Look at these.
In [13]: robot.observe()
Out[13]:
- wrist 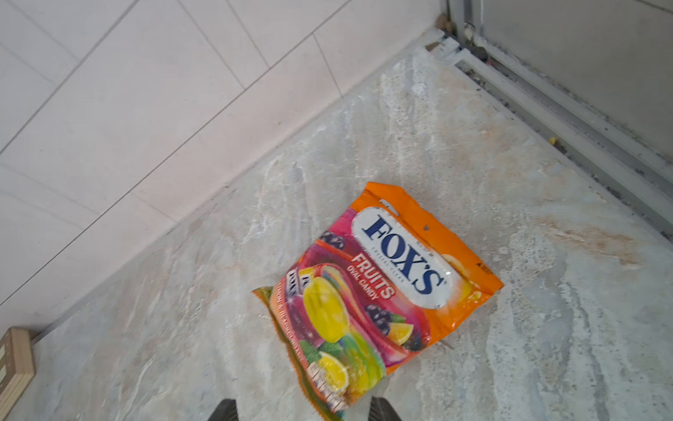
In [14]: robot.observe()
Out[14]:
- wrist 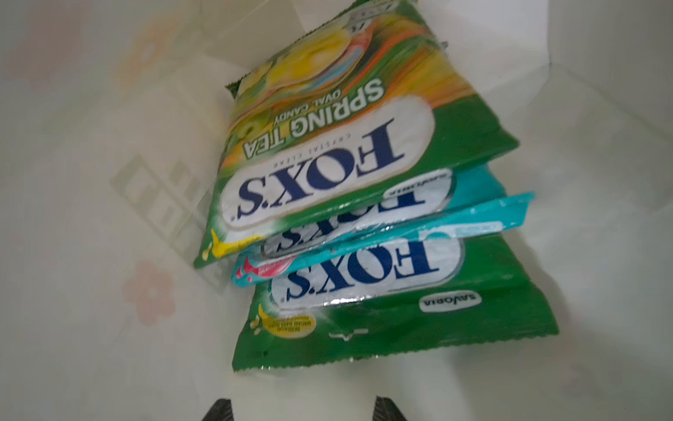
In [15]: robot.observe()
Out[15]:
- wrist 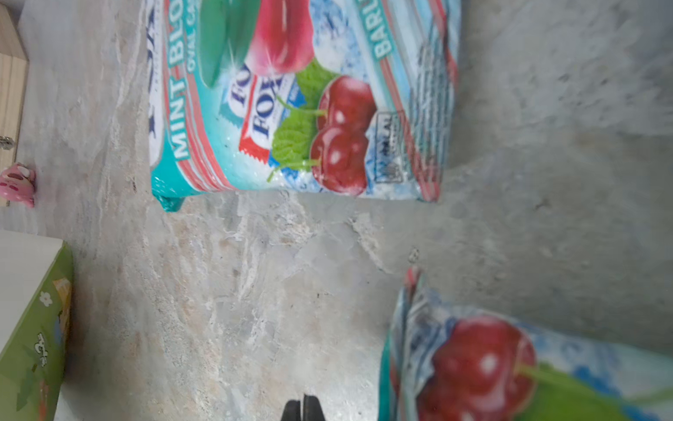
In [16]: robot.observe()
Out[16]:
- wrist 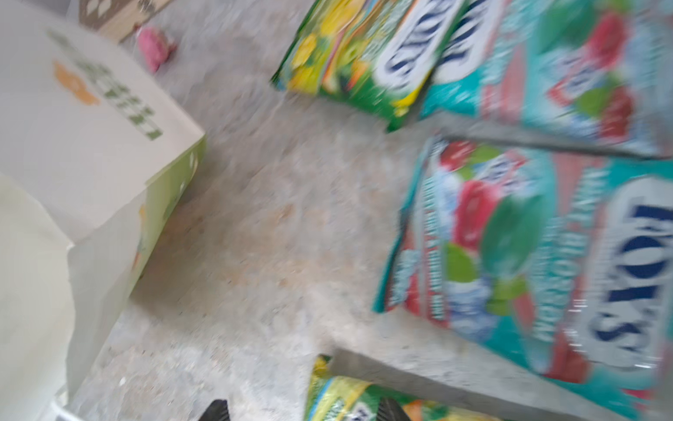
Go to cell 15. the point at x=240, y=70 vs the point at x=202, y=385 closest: the point at x=240, y=70
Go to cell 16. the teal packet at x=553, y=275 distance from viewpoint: 0.178 meters
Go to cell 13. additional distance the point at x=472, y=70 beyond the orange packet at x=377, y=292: 0.122 meters
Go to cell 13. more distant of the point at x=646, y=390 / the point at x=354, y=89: the point at x=354, y=89
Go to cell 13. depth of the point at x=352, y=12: 0.362 meters
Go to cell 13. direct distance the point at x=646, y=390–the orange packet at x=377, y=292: 0.152 meters
